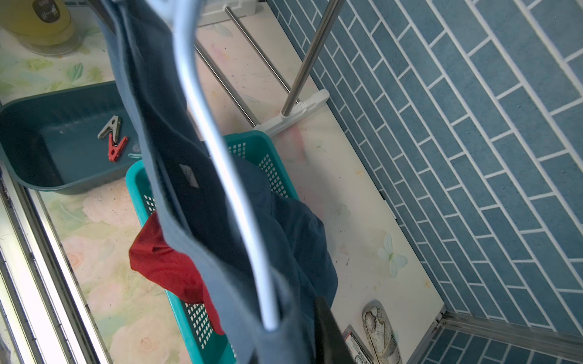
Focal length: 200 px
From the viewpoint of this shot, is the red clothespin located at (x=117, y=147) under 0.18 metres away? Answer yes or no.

no

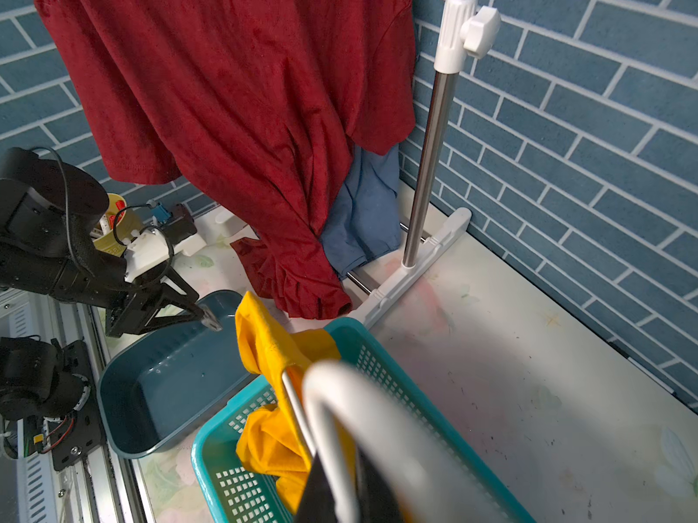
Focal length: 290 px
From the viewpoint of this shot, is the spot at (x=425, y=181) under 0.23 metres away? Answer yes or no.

no

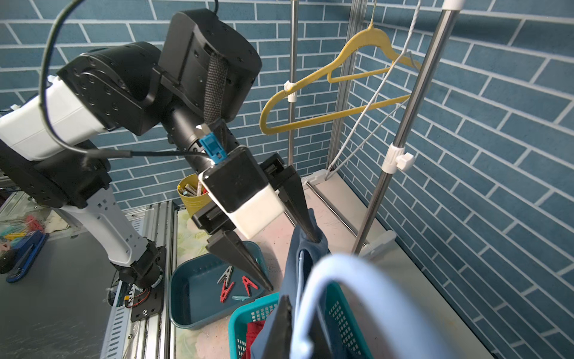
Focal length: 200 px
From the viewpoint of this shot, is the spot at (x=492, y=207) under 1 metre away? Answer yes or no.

yes

